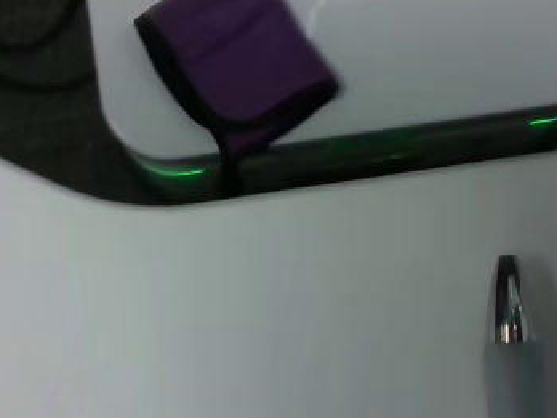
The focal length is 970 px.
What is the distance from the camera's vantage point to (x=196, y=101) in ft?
2.234

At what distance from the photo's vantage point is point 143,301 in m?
0.191

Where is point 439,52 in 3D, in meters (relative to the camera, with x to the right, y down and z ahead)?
(0.115, -0.113, 0.698)

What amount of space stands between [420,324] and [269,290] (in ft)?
0.100

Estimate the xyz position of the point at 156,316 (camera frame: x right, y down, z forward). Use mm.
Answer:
(-24, 21, 191)

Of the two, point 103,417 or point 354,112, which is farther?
point 354,112

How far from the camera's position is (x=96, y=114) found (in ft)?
3.204

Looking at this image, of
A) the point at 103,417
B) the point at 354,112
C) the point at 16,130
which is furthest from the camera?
the point at 16,130

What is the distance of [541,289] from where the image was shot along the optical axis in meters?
0.191

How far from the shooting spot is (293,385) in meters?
0.189

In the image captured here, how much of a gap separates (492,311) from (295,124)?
509mm

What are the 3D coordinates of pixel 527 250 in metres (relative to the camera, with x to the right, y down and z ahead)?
(0.049, 0.008, 0.192)

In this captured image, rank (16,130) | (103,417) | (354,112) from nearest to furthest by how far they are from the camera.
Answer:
(103,417) < (354,112) < (16,130)

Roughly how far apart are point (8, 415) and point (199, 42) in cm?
50.8

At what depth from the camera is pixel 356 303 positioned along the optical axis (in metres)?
0.191

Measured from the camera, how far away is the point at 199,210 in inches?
7.58

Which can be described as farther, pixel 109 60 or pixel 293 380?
pixel 109 60

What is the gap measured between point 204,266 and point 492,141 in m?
0.591

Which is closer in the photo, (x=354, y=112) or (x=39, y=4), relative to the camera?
(x=354, y=112)

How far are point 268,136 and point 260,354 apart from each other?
50.2 cm

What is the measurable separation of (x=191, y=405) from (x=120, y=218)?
0.039 m

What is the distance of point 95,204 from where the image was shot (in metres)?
0.193

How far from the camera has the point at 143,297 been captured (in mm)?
191
